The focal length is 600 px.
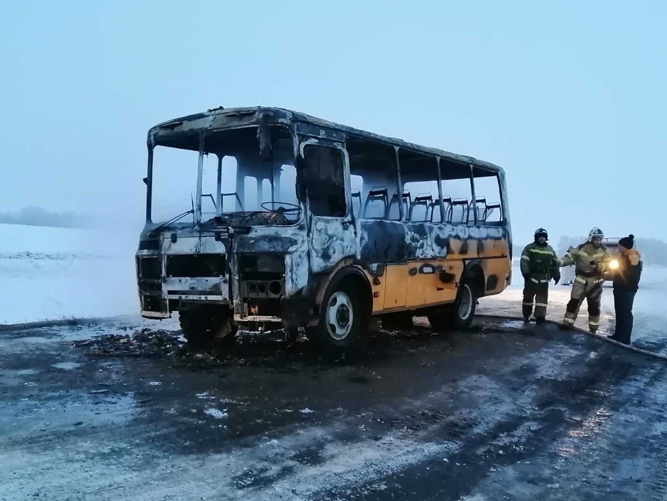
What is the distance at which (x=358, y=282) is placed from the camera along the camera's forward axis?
7646 mm

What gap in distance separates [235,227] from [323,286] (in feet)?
3.87

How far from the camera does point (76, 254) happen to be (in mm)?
30682

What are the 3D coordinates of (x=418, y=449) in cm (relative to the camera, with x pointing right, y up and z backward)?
(61, -143, -432)

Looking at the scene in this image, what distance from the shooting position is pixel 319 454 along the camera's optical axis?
4.11 metres

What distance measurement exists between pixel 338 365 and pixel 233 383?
55.1 inches

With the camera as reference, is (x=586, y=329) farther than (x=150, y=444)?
Yes

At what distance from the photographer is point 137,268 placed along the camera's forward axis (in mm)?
7539

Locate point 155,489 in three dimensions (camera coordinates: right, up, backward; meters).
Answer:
(-1.00, -1.35, -3.46)

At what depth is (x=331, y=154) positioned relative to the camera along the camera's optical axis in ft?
23.6

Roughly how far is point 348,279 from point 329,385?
5.82 ft

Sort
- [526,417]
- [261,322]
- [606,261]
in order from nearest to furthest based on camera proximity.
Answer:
[526,417] → [261,322] → [606,261]

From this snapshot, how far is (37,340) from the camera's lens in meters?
8.50

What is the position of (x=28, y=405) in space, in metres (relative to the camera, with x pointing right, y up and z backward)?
(-2.53, -1.29, -5.14)

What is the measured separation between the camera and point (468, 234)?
10.2 m

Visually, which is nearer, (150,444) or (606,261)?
(150,444)

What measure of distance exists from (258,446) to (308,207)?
3.15m

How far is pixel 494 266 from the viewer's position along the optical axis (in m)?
11.2

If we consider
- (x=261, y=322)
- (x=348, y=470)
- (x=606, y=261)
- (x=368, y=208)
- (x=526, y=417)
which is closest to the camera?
(x=348, y=470)

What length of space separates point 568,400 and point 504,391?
0.62 metres

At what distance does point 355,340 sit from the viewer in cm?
767

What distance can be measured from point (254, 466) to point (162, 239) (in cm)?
410

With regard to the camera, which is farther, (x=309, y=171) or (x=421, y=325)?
(x=421, y=325)
